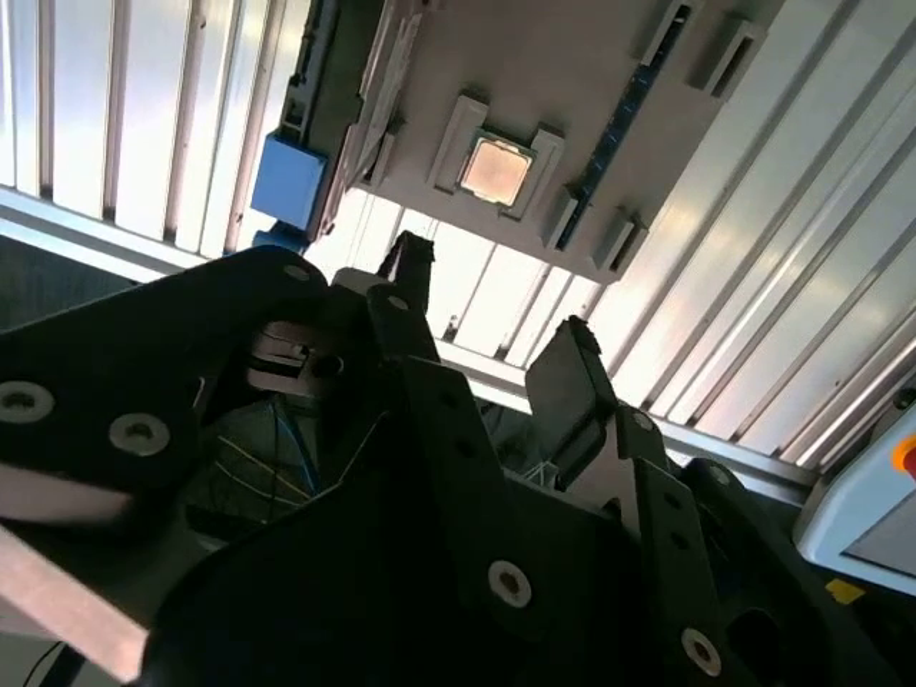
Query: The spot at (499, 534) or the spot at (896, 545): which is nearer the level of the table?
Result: The one that's lower is the spot at (896, 545).
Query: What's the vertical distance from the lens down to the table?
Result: The camera is 0.347 meters above the table.
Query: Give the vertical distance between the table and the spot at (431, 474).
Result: Measured up from the table, the spot at (431, 474) is at 0.293 meters.
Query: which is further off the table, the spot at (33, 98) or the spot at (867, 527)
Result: Of the spot at (33, 98) and the spot at (867, 527), the spot at (867, 527) is higher.
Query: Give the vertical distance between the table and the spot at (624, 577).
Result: Measured up from the table, the spot at (624, 577) is at 0.292 meters.
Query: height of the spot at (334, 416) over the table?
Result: Measured up from the table, the spot at (334, 416) is at 0.262 meters.
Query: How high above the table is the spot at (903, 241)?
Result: Relative to the table, the height of the spot at (903, 241) is 0.000 meters.
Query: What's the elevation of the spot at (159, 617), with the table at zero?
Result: Relative to the table, the height of the spot at (159, 617) is 0.314 meters.
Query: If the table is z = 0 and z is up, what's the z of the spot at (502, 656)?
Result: The spot at (502, 656) is 0.313 meters above the table.
